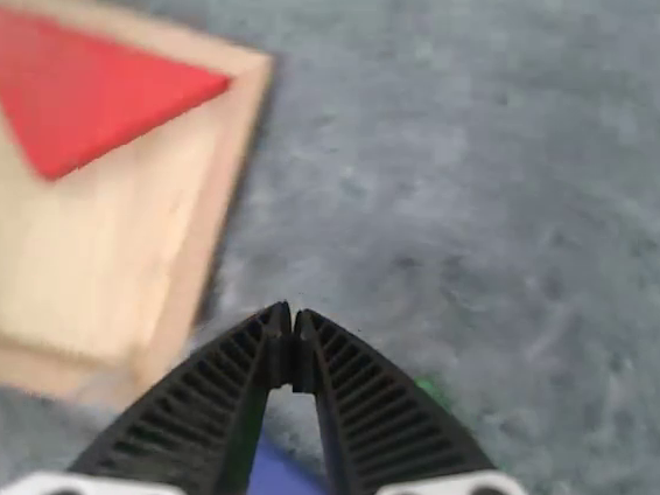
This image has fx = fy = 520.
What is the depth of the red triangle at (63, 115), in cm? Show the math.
True span ≈ 4.8 cm
Endpoints: (44, 175), (89, 35)
Span in the image = √((89 - 44)² + (175 - 35)²) = 147 px
Distance = focal length · true span / span in the image = 520 · 4.8 / 147 = 17.0 cm
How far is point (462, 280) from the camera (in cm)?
18.3
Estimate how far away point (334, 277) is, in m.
0.180
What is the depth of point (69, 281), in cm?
17.3
